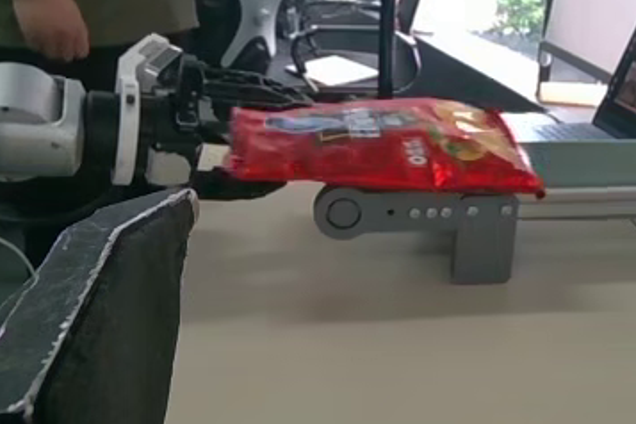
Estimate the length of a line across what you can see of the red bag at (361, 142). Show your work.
Real size: about 18.6 cm
Endpoints: (231, 138), (520, 148)
Size in pixels = sqrt((520 - 231)^2 + (148 - 138)^2) = 289 px
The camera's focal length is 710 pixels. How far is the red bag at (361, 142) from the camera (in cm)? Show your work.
Distance = focal length * real size / size in pixels = 710 * 18.6 / 289 = 45.7 cm
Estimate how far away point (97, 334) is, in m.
0.067
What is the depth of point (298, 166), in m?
0.420
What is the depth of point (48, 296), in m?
0.067
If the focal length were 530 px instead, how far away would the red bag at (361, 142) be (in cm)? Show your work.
Distance = focal length * real size / size in pixels = 530 * 18.6 / 289 = 34.1 cm
